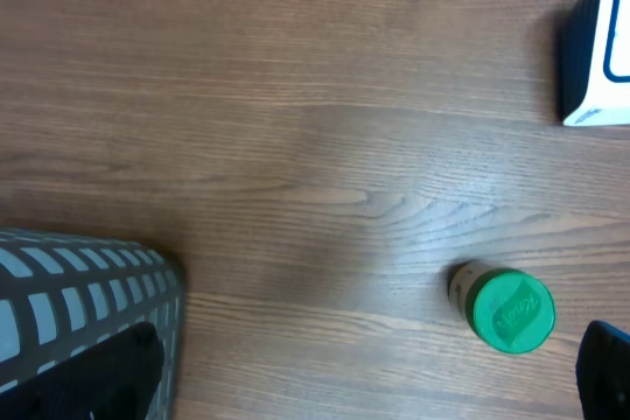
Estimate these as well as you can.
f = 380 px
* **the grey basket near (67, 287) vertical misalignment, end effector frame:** down by 0.053 meters
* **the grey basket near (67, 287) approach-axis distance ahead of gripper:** 0.091 meters
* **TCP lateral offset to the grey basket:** left by 0.149 meters
